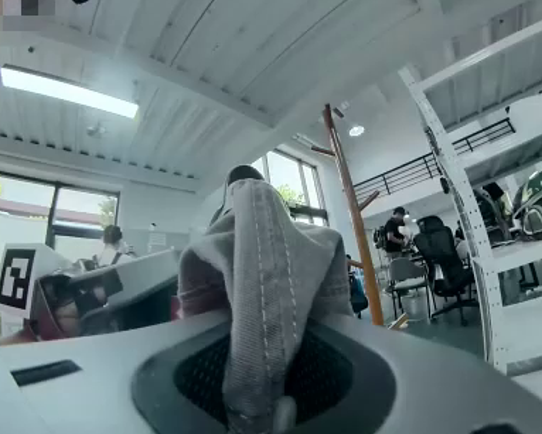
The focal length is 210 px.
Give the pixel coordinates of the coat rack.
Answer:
[358,233]

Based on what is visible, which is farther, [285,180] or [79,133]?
[285,180]

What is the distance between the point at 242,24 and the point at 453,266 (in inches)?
111.53

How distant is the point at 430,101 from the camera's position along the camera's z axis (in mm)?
826

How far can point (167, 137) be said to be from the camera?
7.783 feet

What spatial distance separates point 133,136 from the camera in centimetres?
221.5

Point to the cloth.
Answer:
[266, 252]

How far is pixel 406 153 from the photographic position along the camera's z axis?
542.3 centimetres

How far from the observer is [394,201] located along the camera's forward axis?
5824 mm

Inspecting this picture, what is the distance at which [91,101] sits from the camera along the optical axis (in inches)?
46.95

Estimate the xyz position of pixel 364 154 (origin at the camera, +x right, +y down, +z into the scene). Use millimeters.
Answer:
(3002, -1951, 6305)

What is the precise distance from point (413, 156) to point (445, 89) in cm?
573.6

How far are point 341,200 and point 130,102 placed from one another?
21.665 ft

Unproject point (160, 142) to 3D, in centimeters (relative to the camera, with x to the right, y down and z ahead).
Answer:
(-140.8, -92.4, 242.9)

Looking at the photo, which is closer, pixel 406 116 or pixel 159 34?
pixel 159 34

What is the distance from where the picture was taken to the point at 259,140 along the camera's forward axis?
7.699 feet

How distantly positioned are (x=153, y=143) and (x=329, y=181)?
18.144ft

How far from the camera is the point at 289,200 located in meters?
5.676
